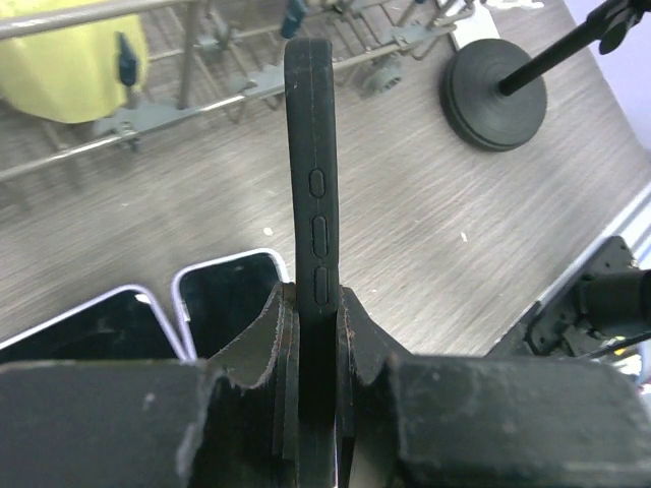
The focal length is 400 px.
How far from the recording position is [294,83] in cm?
10.0

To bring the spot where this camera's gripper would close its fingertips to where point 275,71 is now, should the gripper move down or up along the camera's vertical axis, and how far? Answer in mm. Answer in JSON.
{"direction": "up", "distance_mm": 116}

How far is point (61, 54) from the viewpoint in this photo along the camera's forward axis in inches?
6.54

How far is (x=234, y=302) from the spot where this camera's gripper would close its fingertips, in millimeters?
126

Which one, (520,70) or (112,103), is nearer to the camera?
(112,103)

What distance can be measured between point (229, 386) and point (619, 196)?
1.909 ft

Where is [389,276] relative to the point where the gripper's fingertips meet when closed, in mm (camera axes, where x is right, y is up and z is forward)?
(54, -6, 176)

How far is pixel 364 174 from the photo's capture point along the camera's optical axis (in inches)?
13.16

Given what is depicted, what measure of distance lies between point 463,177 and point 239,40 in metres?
0.231

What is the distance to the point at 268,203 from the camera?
0.294 m

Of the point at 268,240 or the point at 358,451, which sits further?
the point at 268,240

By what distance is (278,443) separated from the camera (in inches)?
2.71

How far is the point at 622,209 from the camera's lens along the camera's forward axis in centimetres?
48.2

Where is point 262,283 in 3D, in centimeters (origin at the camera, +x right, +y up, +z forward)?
(-4.3, -2.5, 27.1)

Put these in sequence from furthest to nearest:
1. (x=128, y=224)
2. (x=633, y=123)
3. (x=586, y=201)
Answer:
1. (x=633, y=123)
2. (x=586, y=201)
3. (x=128, y=224)

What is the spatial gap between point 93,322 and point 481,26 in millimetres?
451

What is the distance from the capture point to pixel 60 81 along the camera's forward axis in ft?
0.593

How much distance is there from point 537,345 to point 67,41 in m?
0.408

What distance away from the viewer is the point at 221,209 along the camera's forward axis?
279mm

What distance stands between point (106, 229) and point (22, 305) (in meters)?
0.061

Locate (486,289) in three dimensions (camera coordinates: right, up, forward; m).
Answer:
(0.147, -0.040, 0.367)

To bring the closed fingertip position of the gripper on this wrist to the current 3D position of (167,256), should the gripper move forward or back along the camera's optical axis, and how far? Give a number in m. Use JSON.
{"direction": "forward", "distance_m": 0.109}

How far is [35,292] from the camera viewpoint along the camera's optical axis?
0.740ft

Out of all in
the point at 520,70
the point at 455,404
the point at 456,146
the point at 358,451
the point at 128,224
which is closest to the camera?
the point at 455,404

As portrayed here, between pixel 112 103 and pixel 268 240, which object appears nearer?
pixel 112 103

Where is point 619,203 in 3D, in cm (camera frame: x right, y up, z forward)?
(35.8, 5.2, 48.2)

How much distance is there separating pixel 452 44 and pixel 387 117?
13.2cm
